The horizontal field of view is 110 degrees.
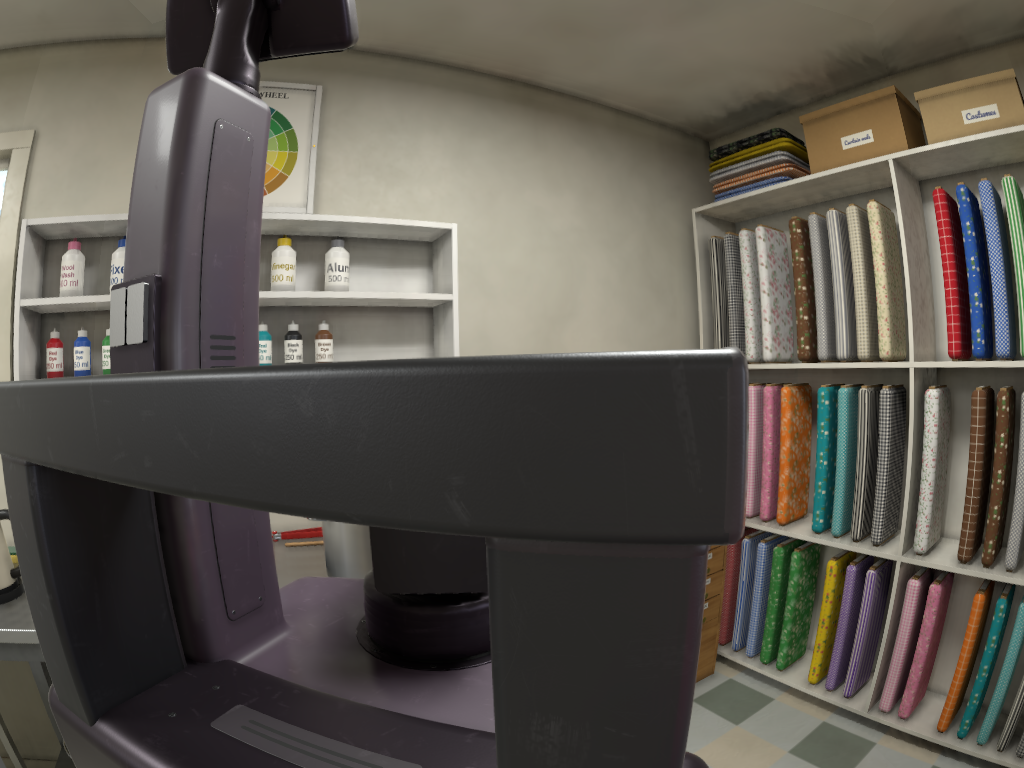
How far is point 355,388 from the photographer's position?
0.143 metres

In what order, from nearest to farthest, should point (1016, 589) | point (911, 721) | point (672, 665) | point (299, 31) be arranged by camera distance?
point (672, 665) < point (299, 31) < point (1016, 589) < point (911, 721)

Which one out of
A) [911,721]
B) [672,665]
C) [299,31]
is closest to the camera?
[672,665]

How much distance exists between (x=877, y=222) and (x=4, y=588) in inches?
105.15

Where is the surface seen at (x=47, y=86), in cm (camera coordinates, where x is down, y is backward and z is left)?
(-95.2, -104.9, 148.6)

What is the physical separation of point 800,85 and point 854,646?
7.198 ft

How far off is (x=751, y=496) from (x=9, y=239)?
9.163 feet

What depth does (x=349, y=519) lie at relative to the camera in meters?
0.146

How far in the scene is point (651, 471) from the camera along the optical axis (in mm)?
121

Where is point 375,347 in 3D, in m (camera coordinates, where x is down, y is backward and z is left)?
(-0.114, -1.625, 0.426)

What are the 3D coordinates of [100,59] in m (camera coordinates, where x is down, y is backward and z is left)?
(-1.051, -1.131, 1.332)

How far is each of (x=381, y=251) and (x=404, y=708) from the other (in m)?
1.498

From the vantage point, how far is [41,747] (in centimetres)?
100.4

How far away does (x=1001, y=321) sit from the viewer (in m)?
1.090

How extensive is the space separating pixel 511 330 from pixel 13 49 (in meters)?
2.106

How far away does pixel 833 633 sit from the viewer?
5.463 ft

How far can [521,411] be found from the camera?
129 millimetres

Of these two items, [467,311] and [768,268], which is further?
[768,268]

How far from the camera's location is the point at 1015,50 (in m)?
0.993

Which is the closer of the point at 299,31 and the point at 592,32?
the point at 299,31

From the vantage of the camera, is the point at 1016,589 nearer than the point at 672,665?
No

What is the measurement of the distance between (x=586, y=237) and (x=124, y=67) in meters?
1.807

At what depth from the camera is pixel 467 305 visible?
1.783m
